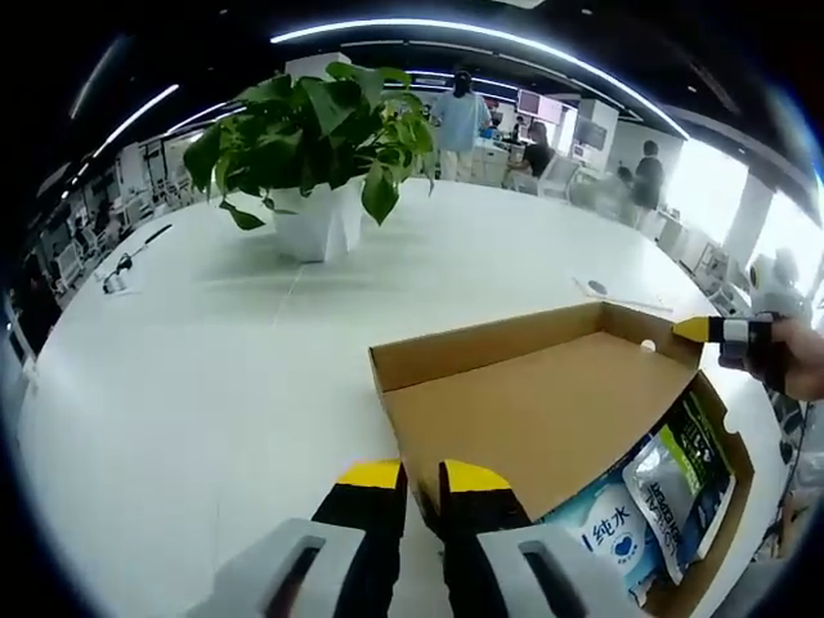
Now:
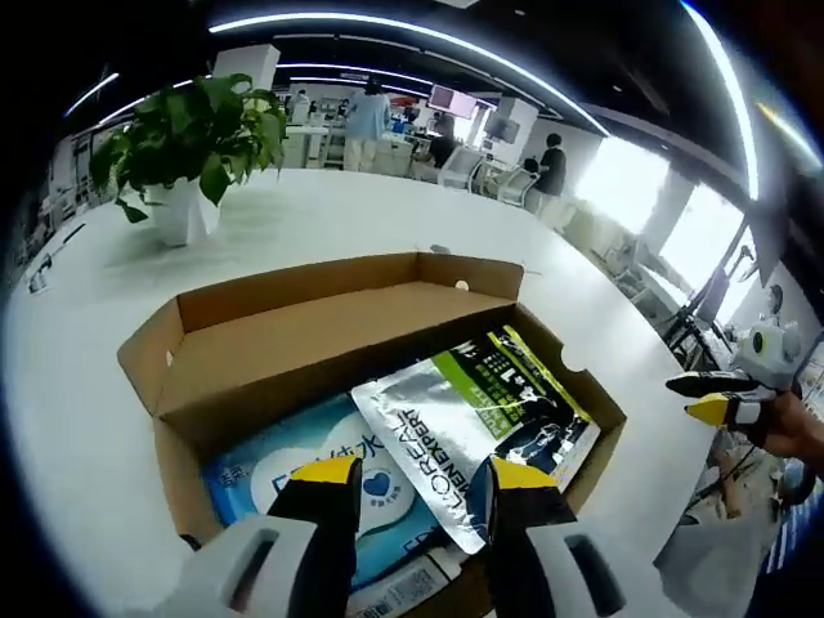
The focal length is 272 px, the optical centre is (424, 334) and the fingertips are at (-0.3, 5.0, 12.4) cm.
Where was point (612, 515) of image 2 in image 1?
out of view
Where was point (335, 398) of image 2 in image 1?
[598, 480]
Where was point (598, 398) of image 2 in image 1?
[740, 455]
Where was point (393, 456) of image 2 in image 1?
[647, 524]
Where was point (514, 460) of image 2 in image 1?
[700, 514]
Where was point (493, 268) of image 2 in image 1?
[678, 332]
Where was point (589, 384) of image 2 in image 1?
[738, 444]
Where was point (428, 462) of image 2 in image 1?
[662, 523]
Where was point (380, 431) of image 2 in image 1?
[640, 504]
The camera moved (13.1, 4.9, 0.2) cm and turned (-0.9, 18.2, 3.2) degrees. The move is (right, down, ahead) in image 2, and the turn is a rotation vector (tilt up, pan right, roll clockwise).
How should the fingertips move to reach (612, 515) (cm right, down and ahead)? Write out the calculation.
Same point in image 1: out of view, so can't triangulate
Depth by eye ≈ 19.2 cm
Right of the camera ≈ 20.5 cm
Down from the camera ≈ 19.8 cm
From the fingertips = (right, down, depth) − fingertips = (20.5, 19.8, 19.2) − (-0.3, 5.0, 12.4) = (20.8, 14.8, 6.8) cm
If I closed now, would that point be between the fingertips? no
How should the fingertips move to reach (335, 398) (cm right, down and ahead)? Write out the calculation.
Same point in image 1: (598, 480)
Lens distortion: too large to triangulate
Depth by eye ≈ 16.5 cm
Right of the camera ≈ -5.7 cm
Down from the camera ≈ 4.1 cm
From the fingertips = (right, down, depth) − fingertips = (-5.7, 4.1, 16.5) − (-0.3, 5.0, 12.4) = (-5.4, -0.9, 4.1) cm
If I closed now, would that point be between the fingertips? no
